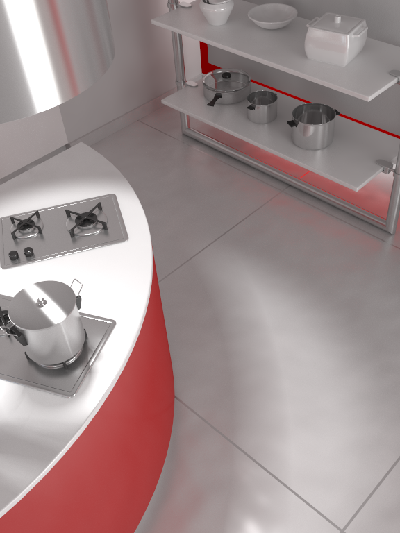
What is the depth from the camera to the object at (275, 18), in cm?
339.1
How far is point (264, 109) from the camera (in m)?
3.602
